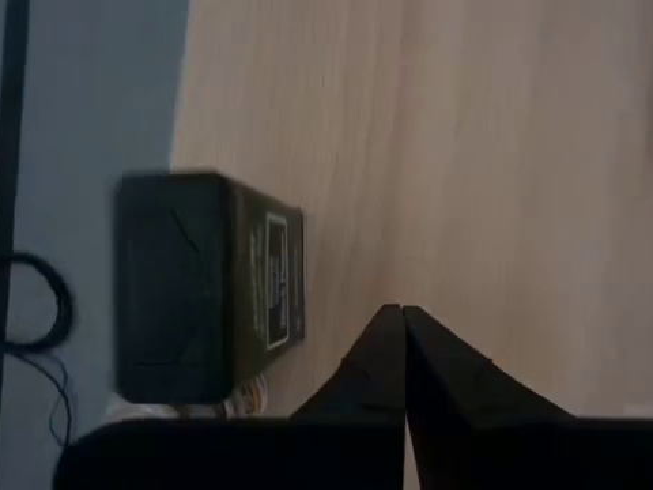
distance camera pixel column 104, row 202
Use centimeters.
124.5 cm.
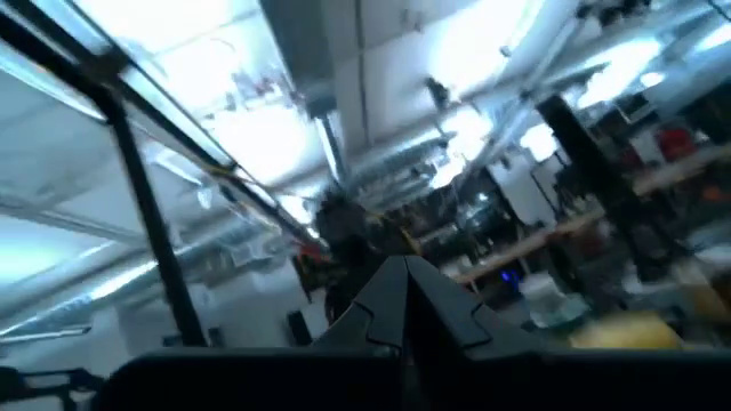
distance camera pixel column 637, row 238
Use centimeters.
165.3 cm.
